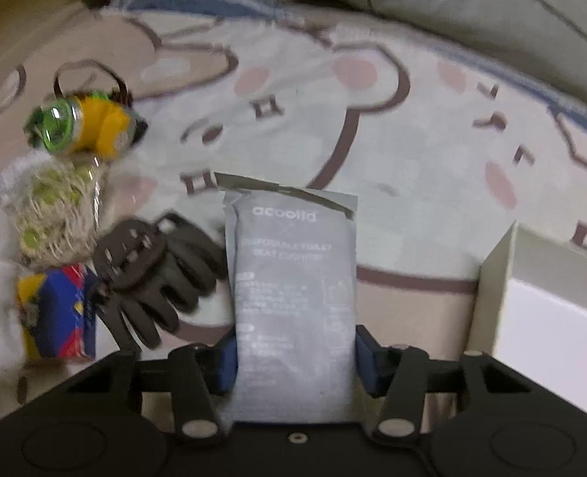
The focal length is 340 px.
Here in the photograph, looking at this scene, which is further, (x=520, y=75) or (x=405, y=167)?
(x=520, y=75)

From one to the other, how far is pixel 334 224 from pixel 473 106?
23.6cm

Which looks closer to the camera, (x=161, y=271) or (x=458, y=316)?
(x=161, y=271)

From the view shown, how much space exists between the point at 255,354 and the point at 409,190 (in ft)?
0.57

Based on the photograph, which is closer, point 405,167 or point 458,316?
point 458,316

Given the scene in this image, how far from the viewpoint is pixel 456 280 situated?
19.7 cm

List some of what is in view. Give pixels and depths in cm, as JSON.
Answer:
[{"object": "grey sachet", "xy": [293, 288], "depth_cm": 12.7}]

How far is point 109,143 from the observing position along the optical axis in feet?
0.84

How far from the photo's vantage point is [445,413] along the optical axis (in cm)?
14.4

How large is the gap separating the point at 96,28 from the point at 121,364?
0.54 m

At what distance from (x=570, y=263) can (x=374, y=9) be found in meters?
0.48

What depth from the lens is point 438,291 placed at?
0.632ft

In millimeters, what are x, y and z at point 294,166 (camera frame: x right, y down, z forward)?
(1, -54, 250)

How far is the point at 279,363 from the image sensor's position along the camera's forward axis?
11.3 centimetres

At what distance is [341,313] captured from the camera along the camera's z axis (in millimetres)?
126

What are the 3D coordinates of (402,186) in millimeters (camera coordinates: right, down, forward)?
(81, -39, 238)

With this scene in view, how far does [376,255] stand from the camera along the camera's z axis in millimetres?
207

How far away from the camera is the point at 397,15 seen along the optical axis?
0.43 m
